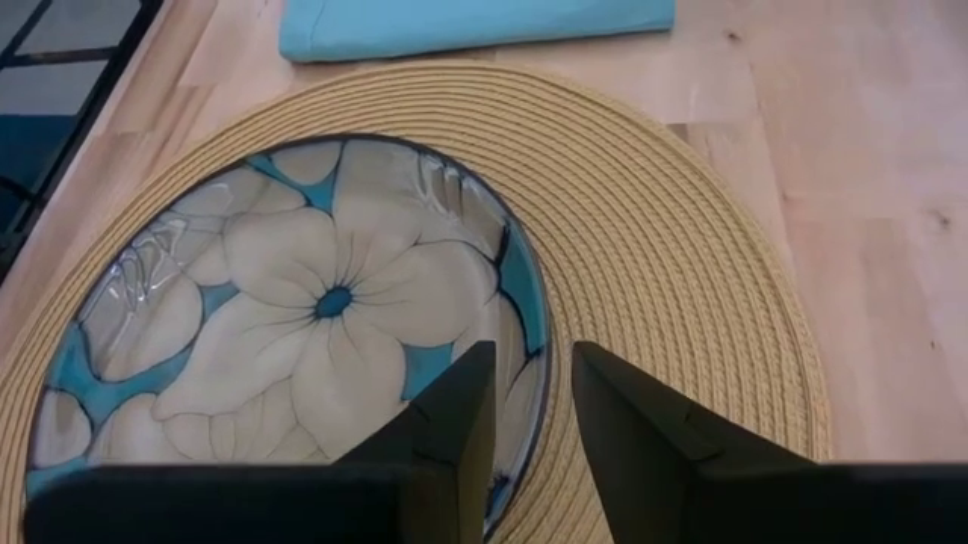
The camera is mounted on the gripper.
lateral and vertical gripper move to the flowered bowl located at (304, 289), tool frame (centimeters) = left by 9, down by 3
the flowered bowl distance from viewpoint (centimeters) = 22
